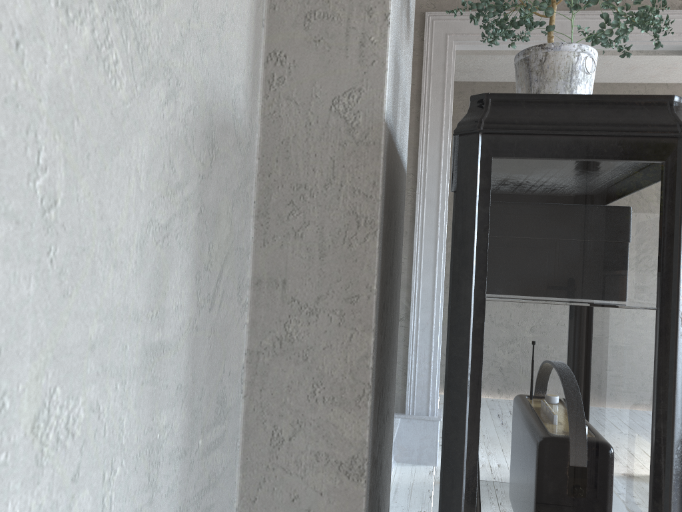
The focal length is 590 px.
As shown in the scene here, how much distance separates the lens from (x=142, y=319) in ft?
1.95

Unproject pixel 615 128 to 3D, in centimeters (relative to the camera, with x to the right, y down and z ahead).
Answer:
(32, -17, 77)

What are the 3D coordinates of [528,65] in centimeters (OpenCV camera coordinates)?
(28, -33, 101)

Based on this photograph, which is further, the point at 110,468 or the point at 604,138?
the point at 604,138

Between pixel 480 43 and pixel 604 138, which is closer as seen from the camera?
pixel 604 138

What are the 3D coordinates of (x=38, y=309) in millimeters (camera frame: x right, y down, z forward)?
(-245, 40, 441)

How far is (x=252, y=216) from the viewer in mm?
904

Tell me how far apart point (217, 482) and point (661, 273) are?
0.66 meters

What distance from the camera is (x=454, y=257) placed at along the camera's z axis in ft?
2.65

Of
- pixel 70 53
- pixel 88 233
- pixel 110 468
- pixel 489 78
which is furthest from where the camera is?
pixel 489 78

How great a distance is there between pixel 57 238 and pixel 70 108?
10 cm

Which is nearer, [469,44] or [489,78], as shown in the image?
[469,44]

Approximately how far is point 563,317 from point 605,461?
0.19 metres

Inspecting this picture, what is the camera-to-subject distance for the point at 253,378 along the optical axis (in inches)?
35.4

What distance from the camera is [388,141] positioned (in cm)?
93

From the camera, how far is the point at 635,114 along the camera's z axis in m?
0.78

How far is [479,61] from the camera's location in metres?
5.67

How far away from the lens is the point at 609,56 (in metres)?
5.37

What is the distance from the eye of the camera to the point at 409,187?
3934 mm

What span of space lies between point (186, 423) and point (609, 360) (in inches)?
21.3

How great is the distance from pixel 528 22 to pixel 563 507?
3.02 feet

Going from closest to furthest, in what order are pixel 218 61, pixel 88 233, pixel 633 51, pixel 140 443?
pixel 88 233, pixel 140 443, pixel 218 61, pixel 633 51

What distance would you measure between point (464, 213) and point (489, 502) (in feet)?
1.26
